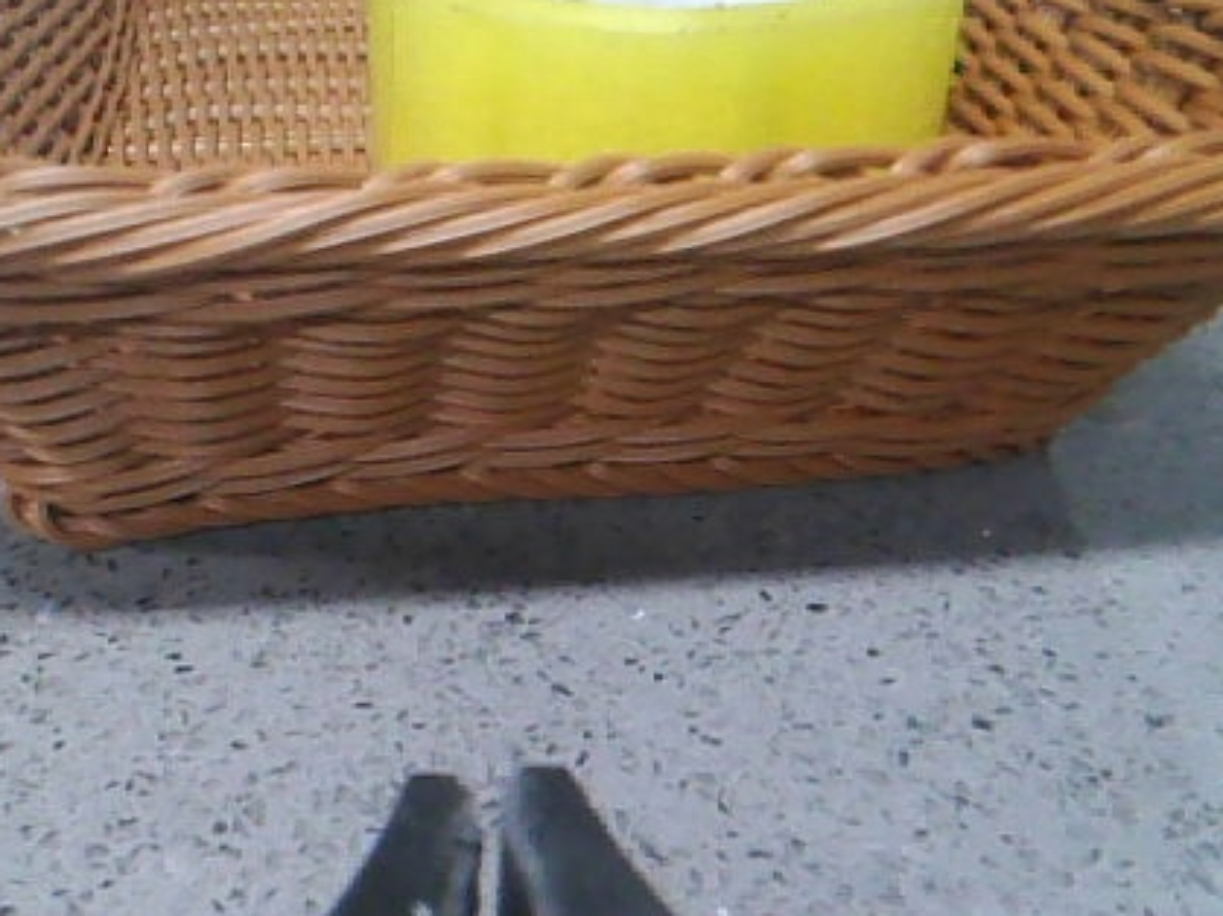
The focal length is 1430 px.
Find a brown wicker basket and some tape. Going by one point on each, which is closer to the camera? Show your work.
Brown wicker basket: at (45, 138), depth ~ 30.8 cm
Tape: at (550, 24), depth ~ 23.4 cm
Depths: 23.4 < 30.8
Closer to the camera: tape
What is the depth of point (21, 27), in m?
0.321
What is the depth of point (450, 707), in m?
0.198
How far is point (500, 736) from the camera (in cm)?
19.3
